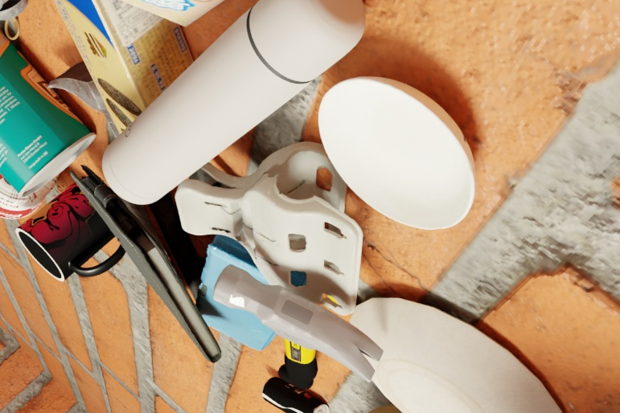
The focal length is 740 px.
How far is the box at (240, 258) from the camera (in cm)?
69.4
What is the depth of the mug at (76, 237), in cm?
87.1
